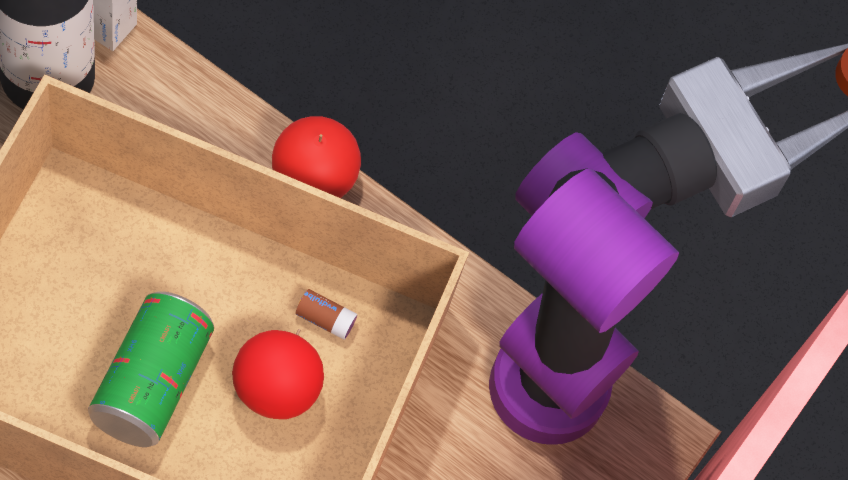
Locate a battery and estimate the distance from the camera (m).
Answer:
(326, 314), 1.719 m

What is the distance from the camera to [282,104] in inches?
112.90

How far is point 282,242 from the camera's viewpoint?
1.767 meters

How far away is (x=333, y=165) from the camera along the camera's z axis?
1.738 metres

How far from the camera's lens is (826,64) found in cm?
303.3

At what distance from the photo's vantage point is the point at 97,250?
174.2 cm

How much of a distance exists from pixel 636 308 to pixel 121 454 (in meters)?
1.275

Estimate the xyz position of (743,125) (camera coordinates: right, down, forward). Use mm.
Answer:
(280, -100, 1694)

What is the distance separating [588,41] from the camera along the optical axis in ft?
9.811

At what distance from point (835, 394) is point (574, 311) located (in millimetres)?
1425

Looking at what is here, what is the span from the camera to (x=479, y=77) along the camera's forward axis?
2935 millimetres

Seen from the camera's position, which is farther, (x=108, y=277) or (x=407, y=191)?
(x=407, y=191)

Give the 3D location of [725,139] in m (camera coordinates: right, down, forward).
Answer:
(0.263, -0.088, 1.687)

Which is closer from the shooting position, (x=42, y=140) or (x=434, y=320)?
(x=434, y=320)

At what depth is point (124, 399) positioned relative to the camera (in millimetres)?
1615

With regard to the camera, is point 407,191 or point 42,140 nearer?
point 42,140

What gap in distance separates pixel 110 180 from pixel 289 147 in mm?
172

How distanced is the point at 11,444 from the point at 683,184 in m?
0.610
